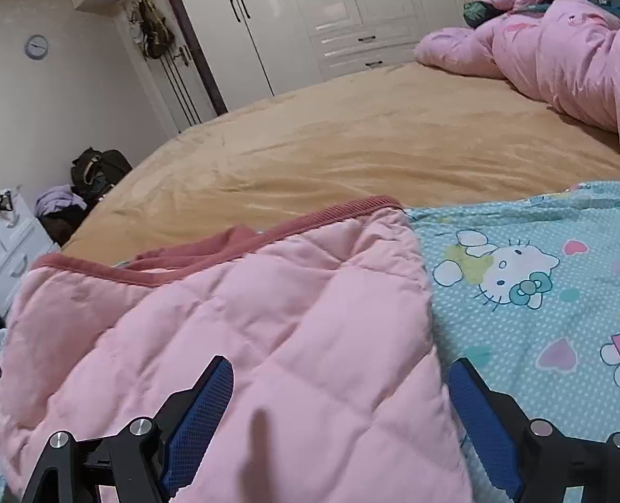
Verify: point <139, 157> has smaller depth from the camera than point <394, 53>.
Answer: no
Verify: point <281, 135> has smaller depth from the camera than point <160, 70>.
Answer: yes
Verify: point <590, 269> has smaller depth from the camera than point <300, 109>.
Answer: yes
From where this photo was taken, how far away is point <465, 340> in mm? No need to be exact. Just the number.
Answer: 220
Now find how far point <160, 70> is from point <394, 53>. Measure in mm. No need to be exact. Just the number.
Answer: 2153
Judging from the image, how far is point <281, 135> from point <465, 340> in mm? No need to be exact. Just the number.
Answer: 721
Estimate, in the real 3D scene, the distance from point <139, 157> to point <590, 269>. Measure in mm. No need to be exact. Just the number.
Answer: 3182
